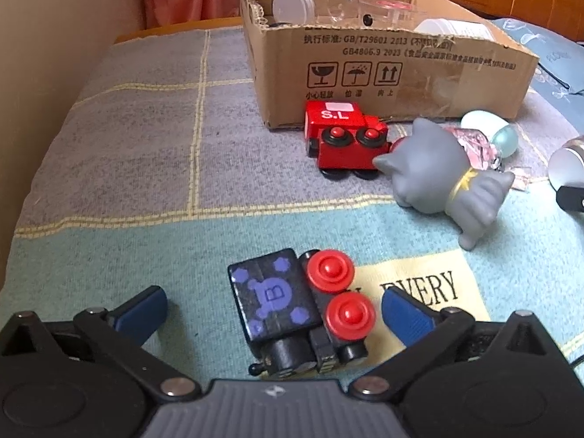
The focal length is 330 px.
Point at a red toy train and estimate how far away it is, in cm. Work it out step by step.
Position in the image: (345, 139)
Endpoints: (305, 140), (387, 140)
Apparent size = 387 - 305 = 82 px
Physical size ≈ 4.9 cm
Depth = focal length * physical size / apparent size = 330 * 4.9 / 82 = 19.7 cm
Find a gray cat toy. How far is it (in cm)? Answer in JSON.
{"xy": [429, 169], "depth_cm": 15.8}
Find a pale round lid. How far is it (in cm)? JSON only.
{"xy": [294, 5], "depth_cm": 29.2}
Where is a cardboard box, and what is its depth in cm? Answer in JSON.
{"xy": [436, 77], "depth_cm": 20.8}
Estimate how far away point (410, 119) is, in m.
0.24
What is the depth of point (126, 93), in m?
0.27
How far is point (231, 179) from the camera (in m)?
0.20
